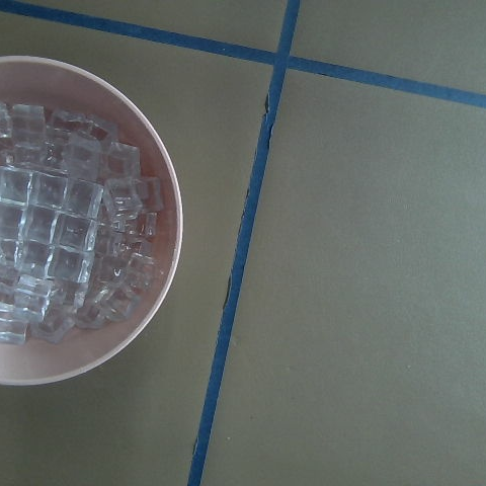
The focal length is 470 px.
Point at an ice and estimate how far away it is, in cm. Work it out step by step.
Pixel: (7, 328)
Edge pixels: (5, 342), (11, 305)
Size in pixels = √((11 − 5)² + (342 − 305)²) = 37 px
True size ≈ 2.6 cm
Depth = focal length × true size ÷ size in pixels = 470 × 2.6 ÷ 37 = 33.0 cm
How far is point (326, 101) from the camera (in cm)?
37.7
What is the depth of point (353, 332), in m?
0.38
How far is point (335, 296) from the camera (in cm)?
38.0
